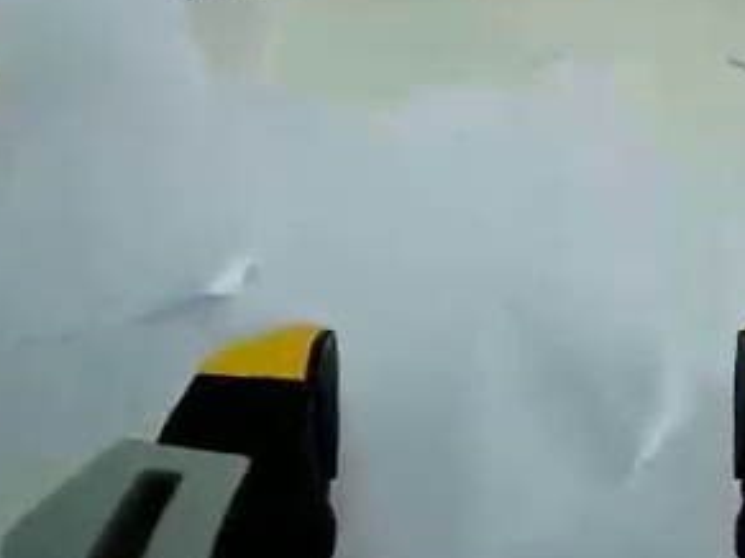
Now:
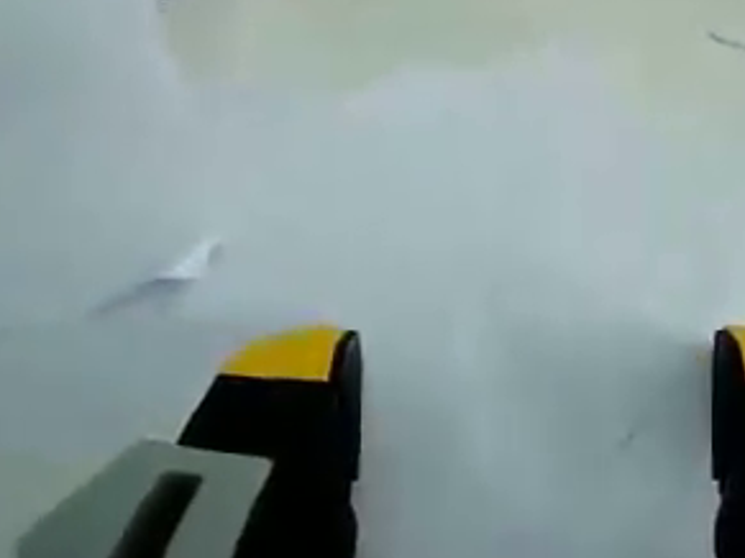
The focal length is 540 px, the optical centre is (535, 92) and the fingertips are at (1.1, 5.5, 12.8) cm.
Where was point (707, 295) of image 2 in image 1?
[718, 319]
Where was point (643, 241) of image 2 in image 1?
[664, 265]
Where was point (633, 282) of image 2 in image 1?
[654, 304]
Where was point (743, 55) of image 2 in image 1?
out of view
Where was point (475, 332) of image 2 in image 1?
[495, 349]
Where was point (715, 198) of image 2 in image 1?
[735, 224]
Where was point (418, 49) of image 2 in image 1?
[450, 64]
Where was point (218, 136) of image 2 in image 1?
[250, 148]
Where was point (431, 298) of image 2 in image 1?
[458, 315]
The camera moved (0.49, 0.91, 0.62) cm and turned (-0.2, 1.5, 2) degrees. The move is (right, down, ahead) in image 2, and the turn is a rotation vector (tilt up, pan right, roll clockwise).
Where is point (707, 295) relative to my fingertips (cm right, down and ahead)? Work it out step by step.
In image 1: (718, 319)
Lens distortion: too large to triangulate
Depth: about 13.5 cm
Right of the camera: about 4.7 cm
Down from the camera: about 5.6 cm
Offset = (right, down, depth) - fingertips = (4.7, 5.6, 13.5) - (1.1, 5.5, 12.8) = (3.6, 0.1, 0.7) cm
Between the fingers? maybe
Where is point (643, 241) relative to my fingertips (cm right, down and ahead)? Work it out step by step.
In image 1: (664, 265)
Lens distortion: too large to triangulate
Depth: about 15.8 cm
Right of the camera: about 3.3 cm
Down from the camera: about 4.6 cm
Offset = (right, down, depth) - fingertips = (3.3, 4.6, 15.8) - (1.1, 5.5, 12.8) = (2.2, -0.9, 3.0) cm
Between the fingers? no
